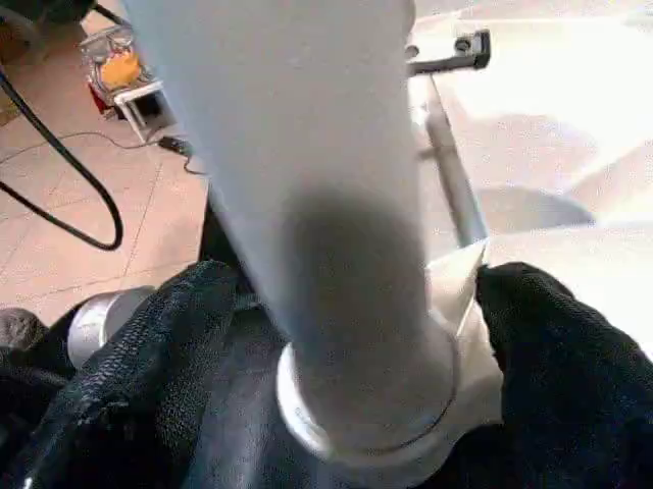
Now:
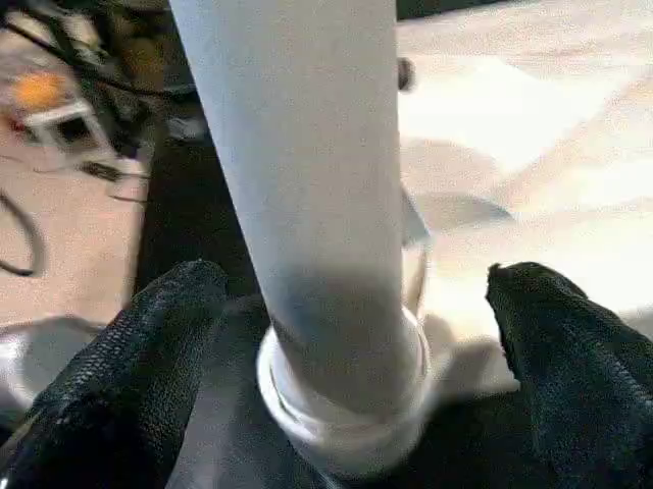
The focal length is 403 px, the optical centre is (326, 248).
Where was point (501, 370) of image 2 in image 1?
hidden
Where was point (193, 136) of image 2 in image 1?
hidden
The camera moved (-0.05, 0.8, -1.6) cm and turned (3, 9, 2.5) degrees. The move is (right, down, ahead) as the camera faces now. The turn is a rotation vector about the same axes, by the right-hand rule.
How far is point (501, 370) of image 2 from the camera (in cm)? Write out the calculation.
In image 1: hidden, so can't triangulate
Depth by eye ≈ 14.6 cm
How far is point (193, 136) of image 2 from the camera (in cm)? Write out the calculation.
In image 1: hidden, so can't triangulate
Depth by eye ≈ 31.6 cm
